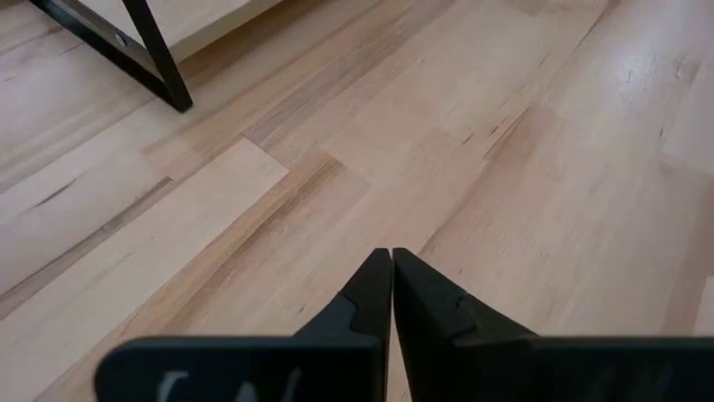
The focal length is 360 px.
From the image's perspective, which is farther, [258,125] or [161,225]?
[258,125]

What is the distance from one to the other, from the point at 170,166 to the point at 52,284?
86mm

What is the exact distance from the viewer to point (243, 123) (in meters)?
0.25

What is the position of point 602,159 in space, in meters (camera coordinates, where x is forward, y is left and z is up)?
(0.251, -0.170, 0.032)

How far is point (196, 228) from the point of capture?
0.21 m

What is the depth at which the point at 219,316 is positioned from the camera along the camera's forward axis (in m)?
0.18

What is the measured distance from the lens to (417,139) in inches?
9.81

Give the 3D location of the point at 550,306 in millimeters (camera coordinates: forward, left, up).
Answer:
(196, -104, -55)

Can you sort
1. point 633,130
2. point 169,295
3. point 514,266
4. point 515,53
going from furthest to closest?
1. point 515,53
2. point 633,130
3. point 514,266
4. point 169,295

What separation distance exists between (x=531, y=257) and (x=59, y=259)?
0.858 ft

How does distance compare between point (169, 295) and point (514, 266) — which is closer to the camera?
point (169, 295)

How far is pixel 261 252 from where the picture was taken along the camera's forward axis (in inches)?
7.92

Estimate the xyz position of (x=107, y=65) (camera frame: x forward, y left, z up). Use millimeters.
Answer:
(266, 187, 104)

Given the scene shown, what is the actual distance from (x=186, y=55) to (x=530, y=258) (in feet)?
0.80

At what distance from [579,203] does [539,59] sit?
14.0 centimetres

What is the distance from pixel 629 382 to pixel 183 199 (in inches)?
8.80

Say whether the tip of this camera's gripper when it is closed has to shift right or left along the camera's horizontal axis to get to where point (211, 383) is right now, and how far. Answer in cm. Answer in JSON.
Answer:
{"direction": "left", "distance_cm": 2.5}

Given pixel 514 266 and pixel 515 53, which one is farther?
pixel 515 53

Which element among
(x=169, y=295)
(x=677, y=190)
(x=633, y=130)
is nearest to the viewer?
(x=169, y=295)

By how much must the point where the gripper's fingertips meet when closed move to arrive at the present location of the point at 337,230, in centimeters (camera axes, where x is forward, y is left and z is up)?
(10.1, 2.3, 0.4)

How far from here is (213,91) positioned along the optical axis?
26.0 cm

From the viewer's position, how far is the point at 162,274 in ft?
0.63

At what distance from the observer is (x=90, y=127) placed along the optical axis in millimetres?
236

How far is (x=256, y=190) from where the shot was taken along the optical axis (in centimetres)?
22.1

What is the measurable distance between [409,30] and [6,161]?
0.30 m

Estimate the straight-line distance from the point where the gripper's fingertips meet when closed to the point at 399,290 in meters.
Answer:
0.02

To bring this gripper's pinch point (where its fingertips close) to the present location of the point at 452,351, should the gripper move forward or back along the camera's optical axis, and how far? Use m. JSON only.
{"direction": "back", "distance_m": 0.054}
